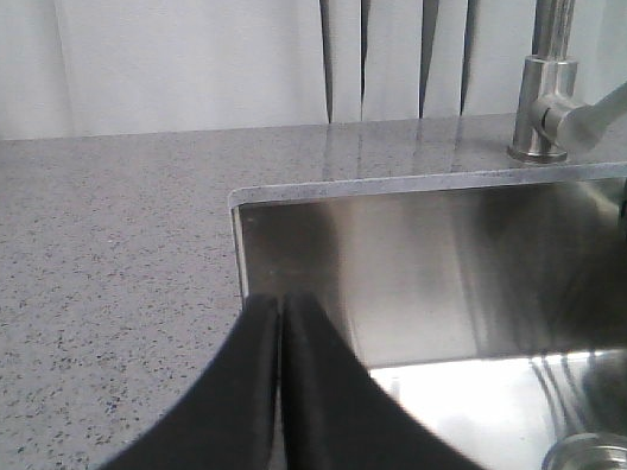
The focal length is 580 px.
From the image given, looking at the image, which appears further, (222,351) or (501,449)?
(501,449)

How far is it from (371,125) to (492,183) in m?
0.17

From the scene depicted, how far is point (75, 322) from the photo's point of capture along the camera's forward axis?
12.65 inches

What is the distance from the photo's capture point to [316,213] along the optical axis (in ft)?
1.68

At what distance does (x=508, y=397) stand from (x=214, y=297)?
34.3 centimetres

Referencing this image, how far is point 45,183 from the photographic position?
1.665ft

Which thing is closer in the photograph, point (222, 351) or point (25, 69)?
point (222, 351)

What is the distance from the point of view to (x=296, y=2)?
0.60m

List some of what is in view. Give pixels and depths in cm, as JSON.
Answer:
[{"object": "sink", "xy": [445, 275], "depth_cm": 56.4}]

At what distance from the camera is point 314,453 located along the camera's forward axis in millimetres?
81

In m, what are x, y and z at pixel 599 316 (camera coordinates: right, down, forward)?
(0.283, 0.080, 0.608)

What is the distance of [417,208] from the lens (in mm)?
527

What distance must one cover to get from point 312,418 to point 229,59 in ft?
1.93

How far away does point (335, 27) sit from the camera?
620 millimetres

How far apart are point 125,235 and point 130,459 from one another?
0.38m

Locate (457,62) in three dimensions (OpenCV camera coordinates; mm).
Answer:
(162, -195, 654)

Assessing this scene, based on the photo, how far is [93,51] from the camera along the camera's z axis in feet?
1.94

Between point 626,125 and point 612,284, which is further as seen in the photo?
point 626,125
